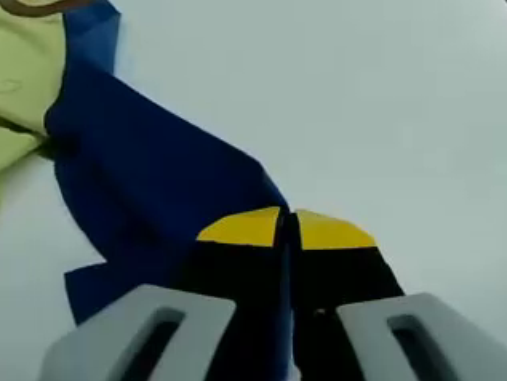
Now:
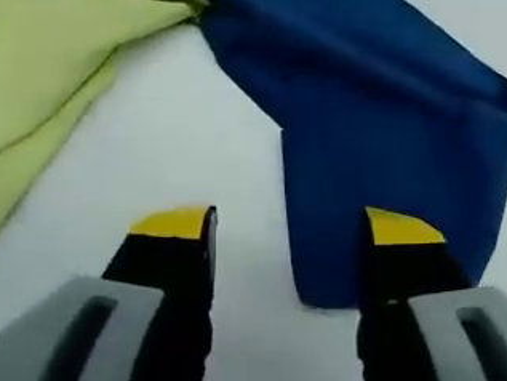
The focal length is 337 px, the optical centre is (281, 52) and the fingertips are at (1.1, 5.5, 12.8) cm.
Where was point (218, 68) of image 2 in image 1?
[66, 206]
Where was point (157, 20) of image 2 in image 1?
[16, 150]
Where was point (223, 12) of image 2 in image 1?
[66, 148]
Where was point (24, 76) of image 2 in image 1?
out of view
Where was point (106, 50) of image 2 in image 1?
out of view
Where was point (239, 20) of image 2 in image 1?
[78, 159]
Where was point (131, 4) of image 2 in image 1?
out of view
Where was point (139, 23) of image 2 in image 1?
[5, 152]
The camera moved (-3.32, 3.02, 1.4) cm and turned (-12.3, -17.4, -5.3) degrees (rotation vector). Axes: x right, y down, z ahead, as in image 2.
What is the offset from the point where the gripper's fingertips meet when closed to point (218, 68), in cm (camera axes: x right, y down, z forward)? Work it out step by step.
In image 1: (66, 206)
Lens distortion: too large to triangulate
Depth by eye ≈ 18.8 cm
Right of the camera = (x - centre x) * depth / focal length = (218 - 281) * 18.8 / 337 = -3.5 cm
Down from the camera = (y - centre y) * depth / focal length = (68 - 52) * 18.8 / 337 = 0.9 cm
From the fingertips = (right, down, depth) - fingertips = (-3.5, 0.9, 18.8) - (1.1, 5.5, 12.8) = (-4.6, -4.6, 6.0) cm
Between the fingers? no
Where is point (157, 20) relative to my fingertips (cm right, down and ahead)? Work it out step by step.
In image 1: (16, 150)
Lens distortion: too large to triangulate
Depth by eye ≈ 19.4 cm
Right of the camera ≈ -7.5 cm
Down from the camera ≈ -2.0 cm
From the fingertips = (right, down, depth) - fingertips = (-7.5, -2.0, 19.4) - (1.1, 5.5, 12.8) = (-8.6, -7.5, 6.6) cm
Between the fingers? no
